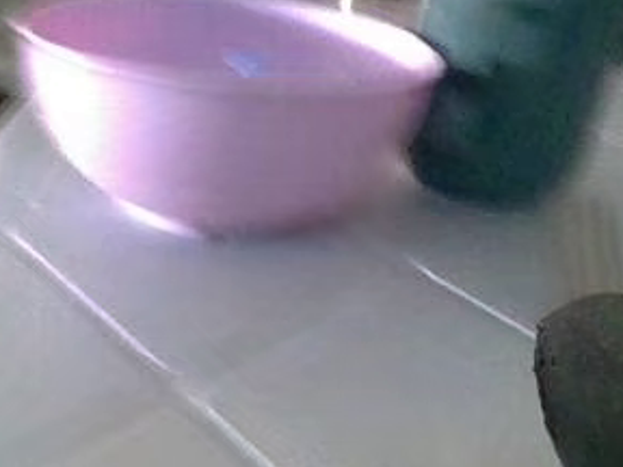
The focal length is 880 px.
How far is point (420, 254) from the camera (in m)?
0.293
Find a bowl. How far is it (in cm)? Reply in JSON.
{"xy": [228, 111], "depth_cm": 23.9}
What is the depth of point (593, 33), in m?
0.296
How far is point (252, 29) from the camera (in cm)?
35.2
